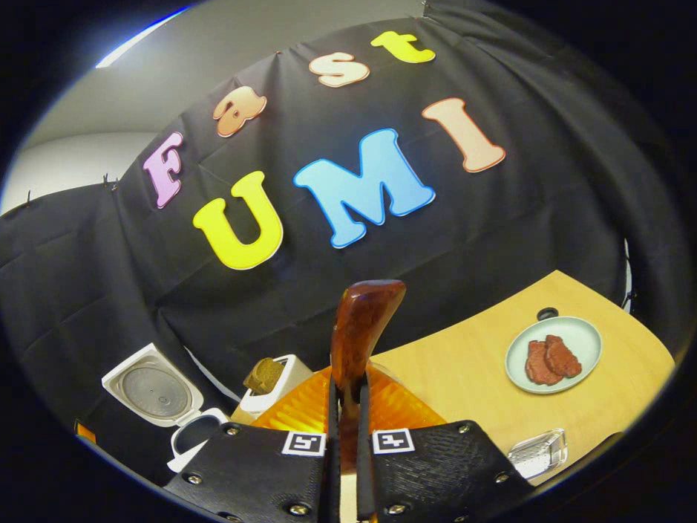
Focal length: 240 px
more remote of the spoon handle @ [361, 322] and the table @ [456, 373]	the table
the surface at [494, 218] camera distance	0.593 m
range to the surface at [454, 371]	0.442 m
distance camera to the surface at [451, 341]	0.545 m
